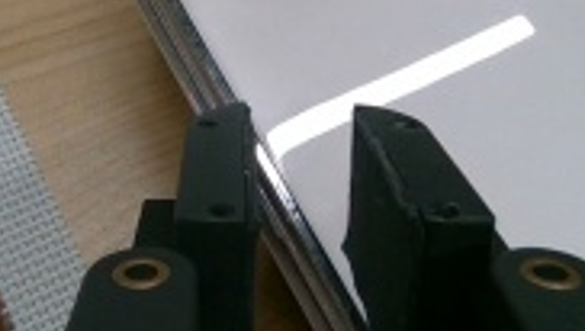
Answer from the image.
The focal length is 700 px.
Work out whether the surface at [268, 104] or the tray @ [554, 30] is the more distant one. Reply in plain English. Of the surface at [268, 104] and the tray @ [554, 30], the one farther from the camera is the tray @ [554, 30].
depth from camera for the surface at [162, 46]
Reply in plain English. Looking through the camera, the surface at [162, 46] is about 11.7 cm away.
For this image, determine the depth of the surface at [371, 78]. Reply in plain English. The surface at [371, 78] is at a depth of 14.7 cm.
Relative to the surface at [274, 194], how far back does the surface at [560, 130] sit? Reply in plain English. The depth of the surface at [560, 130] exceeds that of the surface at [274, 194] by 6.2 cm.
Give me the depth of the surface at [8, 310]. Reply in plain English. The distance between the lens and the surface at [8, 310] is 11.1 cm.
